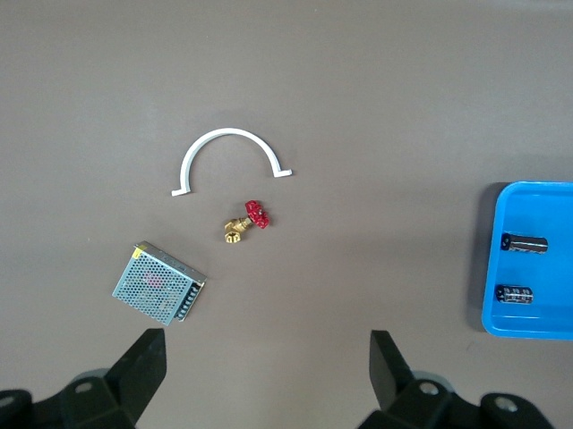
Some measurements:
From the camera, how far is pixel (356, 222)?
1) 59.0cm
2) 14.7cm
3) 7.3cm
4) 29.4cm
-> 1) 59.0cm
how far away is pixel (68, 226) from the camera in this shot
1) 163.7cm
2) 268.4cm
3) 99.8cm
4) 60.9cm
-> 4) 60.9cm
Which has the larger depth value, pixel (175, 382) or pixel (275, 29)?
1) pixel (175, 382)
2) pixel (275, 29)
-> 1) pixel (175, 382)
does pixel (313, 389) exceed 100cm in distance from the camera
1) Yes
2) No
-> 2) No
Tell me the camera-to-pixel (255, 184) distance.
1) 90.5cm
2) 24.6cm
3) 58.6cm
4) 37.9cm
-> 3) 58.6cm
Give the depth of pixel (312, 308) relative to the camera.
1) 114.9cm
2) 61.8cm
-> 2) 61.8cm
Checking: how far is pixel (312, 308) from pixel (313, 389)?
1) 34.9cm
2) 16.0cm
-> 2) 16.0cm
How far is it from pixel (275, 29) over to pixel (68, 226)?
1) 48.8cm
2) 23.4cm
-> 1) 48.8cm
